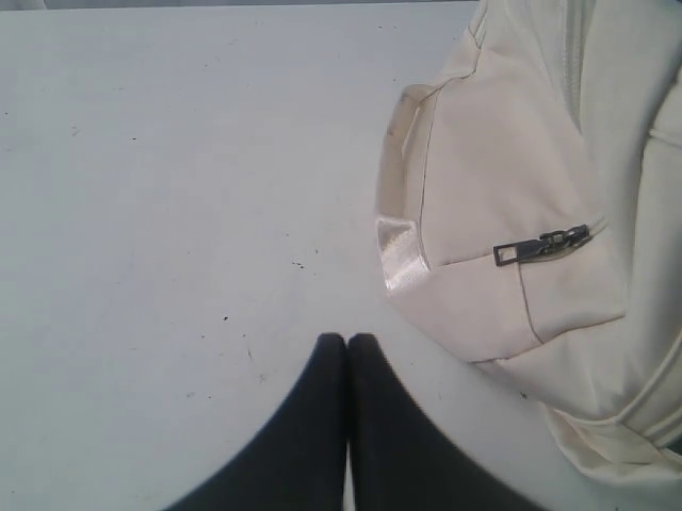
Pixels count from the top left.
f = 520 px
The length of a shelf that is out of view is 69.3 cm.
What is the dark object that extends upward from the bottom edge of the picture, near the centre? A robot's gripper
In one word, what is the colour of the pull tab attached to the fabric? Black
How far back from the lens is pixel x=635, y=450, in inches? 7.8 in
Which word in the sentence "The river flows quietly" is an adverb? The adverb in the sentence is "quietly".
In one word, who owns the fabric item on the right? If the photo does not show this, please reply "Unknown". Unknown
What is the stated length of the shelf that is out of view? The stated length of the shelf is 69.3 cm.
